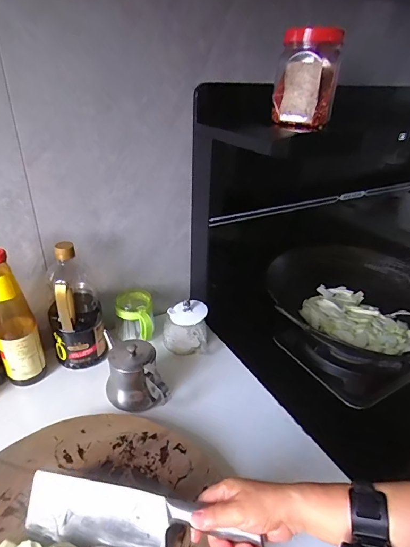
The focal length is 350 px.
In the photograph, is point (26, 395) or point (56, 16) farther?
point (26, 395)

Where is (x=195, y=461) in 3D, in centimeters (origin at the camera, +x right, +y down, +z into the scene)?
(-1.4, 27.6, 51.9)

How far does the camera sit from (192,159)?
2.394 ft

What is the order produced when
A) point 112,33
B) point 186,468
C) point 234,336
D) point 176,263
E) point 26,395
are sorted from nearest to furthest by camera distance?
1. point 186,468
2. point 112,33
3. point 26,395
4. point 176,263
5. point 234,336

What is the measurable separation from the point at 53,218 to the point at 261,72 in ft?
1.611

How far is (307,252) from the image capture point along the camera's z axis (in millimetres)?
884

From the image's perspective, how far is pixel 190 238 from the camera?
845mm

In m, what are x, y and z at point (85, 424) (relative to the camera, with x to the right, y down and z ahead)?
(-0.193, 0.243, 0.569)

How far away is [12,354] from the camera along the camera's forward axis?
2.101ft

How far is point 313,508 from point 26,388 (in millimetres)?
569

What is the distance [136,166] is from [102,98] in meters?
0.131

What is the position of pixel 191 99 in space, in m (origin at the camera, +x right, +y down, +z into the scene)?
(-0.026, -0.336, 0.685)

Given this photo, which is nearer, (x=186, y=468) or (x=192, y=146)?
(x=186, y=468)

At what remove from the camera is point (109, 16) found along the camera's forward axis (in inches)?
22.03

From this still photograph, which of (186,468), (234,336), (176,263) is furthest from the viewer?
(234,336)

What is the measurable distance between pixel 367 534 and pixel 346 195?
794mm

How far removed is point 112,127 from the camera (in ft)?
2.078

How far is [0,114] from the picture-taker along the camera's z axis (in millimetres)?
550

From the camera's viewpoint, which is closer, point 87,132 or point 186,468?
point 186,468

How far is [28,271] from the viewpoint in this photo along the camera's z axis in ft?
2.268

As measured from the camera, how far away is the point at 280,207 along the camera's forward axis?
861mm

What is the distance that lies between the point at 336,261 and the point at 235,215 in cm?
29.8

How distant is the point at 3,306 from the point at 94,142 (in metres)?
0.331
